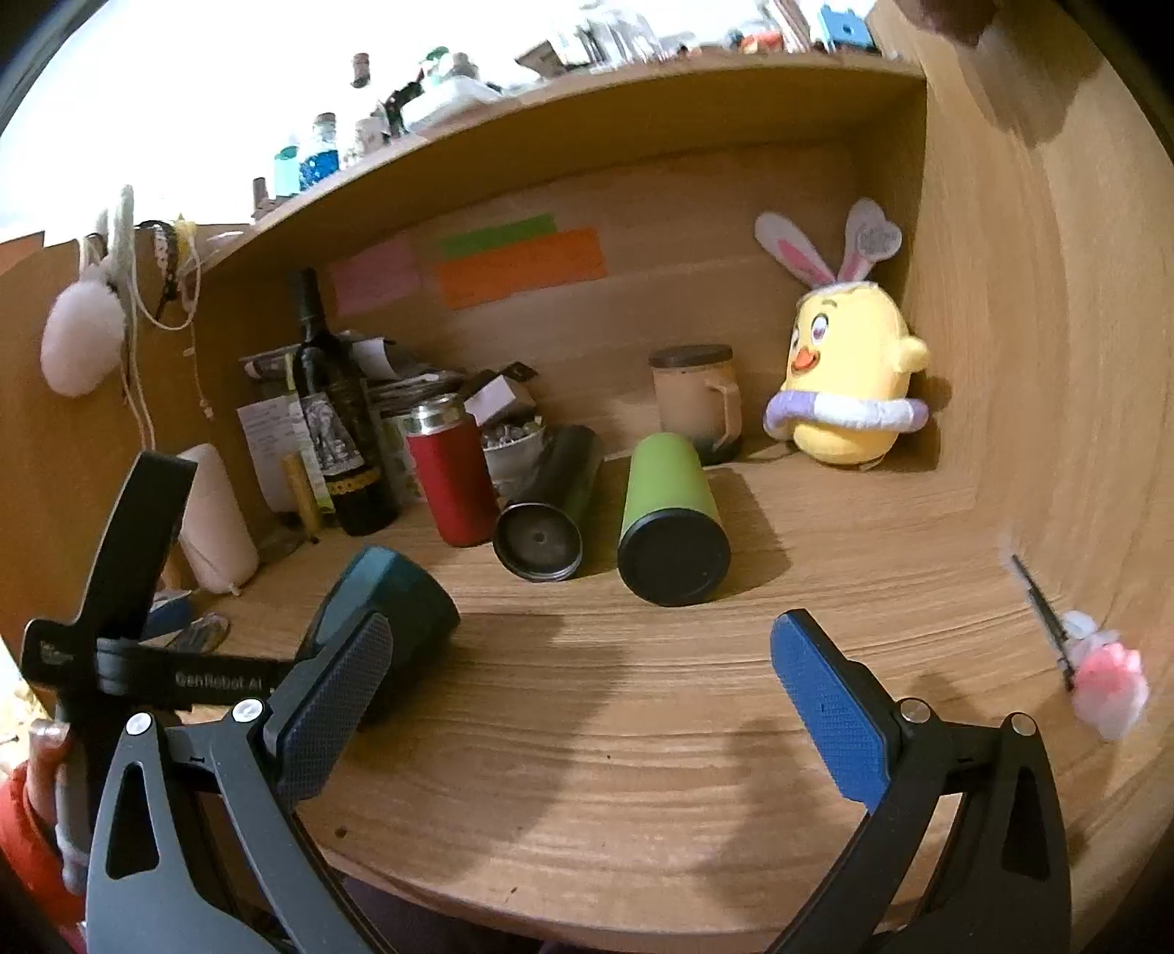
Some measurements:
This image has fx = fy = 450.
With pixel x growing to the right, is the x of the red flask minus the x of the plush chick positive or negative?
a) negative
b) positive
a)
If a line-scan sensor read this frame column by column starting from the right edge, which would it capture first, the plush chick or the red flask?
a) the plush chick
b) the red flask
a)
